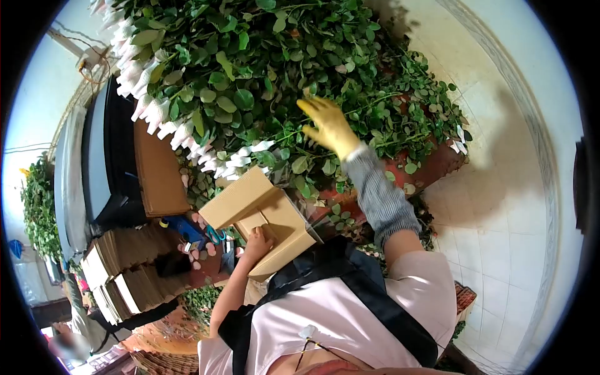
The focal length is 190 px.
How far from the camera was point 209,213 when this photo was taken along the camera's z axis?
0.490 meters

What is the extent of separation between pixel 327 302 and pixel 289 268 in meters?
0.292

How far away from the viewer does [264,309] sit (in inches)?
10.30

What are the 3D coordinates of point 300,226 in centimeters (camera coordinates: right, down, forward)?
(1.3, 13.9, 64.0)

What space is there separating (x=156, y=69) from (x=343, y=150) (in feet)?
1.427

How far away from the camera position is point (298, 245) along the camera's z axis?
50.3 centimetres

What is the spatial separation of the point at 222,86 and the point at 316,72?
0.274 metres

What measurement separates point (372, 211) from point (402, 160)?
0.374 meters

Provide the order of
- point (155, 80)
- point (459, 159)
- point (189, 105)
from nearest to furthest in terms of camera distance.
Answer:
point (155, 80) < point (189, 105) < point (459, 159)

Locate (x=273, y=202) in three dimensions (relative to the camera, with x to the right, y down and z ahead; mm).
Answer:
(-78, 58, 658)

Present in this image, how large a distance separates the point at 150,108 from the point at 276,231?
541 mm

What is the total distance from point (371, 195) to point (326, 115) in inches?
8.37

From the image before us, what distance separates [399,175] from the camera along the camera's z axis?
67.2 cm

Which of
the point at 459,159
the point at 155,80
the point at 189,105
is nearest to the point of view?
the point at 155,80

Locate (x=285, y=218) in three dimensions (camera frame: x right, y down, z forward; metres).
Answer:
(-0.036, 0.111, 0.657)

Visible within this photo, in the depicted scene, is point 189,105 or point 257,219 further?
point 257,219

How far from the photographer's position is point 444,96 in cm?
62.6

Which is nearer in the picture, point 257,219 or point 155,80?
point 155,80

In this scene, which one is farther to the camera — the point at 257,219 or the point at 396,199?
the point at 257,219

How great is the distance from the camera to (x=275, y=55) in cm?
40.4

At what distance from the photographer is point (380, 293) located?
208 mm

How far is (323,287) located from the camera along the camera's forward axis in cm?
26.2

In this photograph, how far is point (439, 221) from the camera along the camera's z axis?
1164 millimetres
